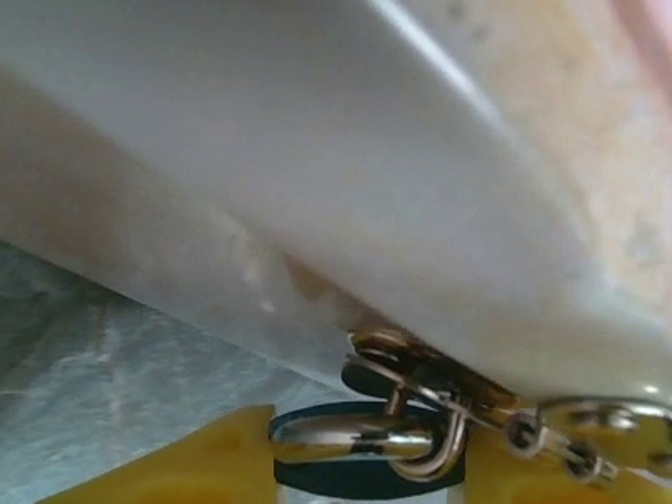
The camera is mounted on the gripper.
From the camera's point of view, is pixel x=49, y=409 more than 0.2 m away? No.
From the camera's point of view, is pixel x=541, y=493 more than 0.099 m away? No.
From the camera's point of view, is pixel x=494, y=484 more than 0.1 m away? No.
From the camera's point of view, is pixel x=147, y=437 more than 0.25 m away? No.
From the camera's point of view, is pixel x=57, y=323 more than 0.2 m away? No.
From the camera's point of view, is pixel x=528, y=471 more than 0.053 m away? Yes.
